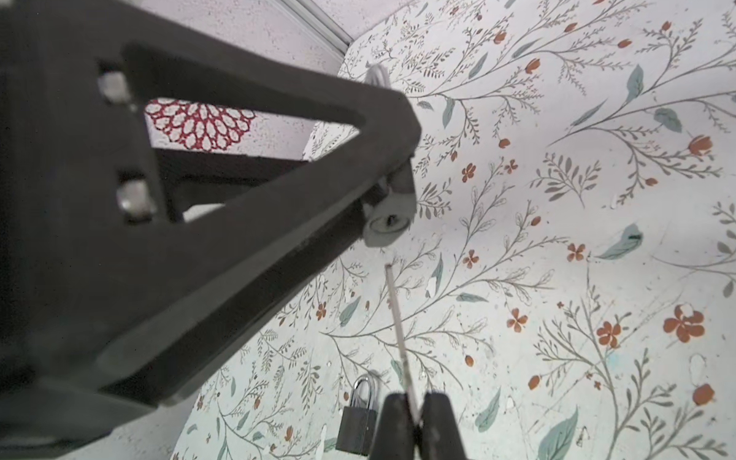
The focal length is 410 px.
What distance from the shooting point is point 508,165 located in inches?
12.38

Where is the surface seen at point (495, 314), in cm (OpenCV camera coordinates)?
(8.7, 5.2, 27.4)

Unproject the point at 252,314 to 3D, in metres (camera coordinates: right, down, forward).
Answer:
(-0.029, 0.020, 0.115)

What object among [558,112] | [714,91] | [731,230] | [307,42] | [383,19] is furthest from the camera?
[307,42]

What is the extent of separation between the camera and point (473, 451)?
251 mm

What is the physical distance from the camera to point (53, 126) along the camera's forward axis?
6.7cm

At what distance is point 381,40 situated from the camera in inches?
25.35

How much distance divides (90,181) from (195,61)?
0.032m

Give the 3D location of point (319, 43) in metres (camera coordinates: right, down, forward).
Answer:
(-0.093, -0.352, 0.809)

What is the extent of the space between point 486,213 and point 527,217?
0.126 feet

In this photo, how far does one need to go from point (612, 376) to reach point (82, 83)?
0.234m

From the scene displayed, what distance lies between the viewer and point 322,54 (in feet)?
2.669

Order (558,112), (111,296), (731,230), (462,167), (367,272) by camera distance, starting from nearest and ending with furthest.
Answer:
(111,296) → (731,230) → (558,112) → (462,167) → (367,272)

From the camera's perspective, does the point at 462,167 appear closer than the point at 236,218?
No

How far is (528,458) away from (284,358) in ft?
0.977

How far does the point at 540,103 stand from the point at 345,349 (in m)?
0.263

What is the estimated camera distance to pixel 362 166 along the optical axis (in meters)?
0.094

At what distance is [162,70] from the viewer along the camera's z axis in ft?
0.284

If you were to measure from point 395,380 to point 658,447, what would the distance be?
181 millimetres

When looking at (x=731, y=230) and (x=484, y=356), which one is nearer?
(x=731, y=230)

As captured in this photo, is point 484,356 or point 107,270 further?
point 484,356

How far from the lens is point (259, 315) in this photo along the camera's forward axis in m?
0.116

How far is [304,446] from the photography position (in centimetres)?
38.1
